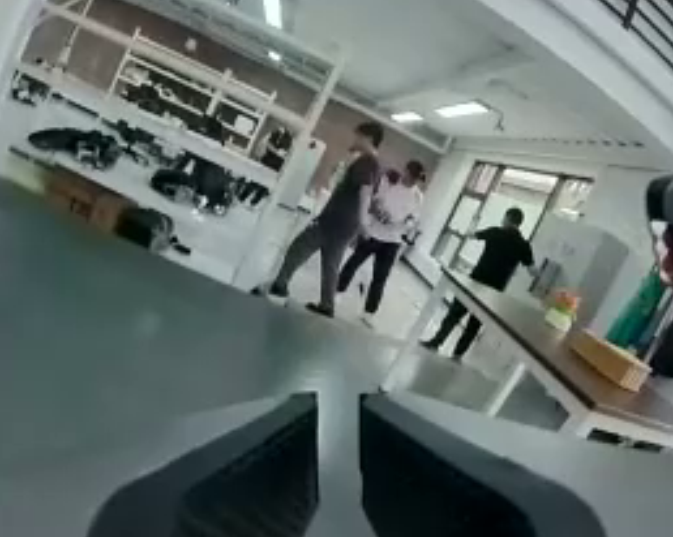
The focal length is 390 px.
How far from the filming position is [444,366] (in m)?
2.86

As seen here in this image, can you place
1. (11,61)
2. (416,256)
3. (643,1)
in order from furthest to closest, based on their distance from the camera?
(416,256) > (643,1) > (11,61)

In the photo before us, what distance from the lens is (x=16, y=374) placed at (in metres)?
1.05

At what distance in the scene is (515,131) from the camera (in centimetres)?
501.0

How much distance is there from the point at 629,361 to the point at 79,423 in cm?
175.3

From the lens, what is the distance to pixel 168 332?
1.73m

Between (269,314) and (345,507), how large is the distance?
4.308ft

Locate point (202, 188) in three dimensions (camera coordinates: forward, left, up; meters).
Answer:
(2.500, 0.892, 0.512)

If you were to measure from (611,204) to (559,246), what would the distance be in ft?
2.43

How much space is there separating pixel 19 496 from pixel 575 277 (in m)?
4.10

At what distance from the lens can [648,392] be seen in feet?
4.18

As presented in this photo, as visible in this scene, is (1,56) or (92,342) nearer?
(92,342)

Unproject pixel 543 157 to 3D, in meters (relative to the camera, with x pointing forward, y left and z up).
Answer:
(4.667, -2.732, 1.398)

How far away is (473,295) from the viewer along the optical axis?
1.63m

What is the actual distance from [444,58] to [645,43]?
6.547ft

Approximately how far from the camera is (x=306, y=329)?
7.997 ft

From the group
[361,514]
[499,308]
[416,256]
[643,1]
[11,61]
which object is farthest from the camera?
[416,256]

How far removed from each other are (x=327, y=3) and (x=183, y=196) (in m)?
2.80

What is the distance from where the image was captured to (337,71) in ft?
6.94

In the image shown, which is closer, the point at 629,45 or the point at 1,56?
the point at 1,56

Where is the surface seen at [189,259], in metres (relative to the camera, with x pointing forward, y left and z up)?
(2.776, 1.065, 0.050)

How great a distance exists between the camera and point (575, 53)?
212.4 centimetres
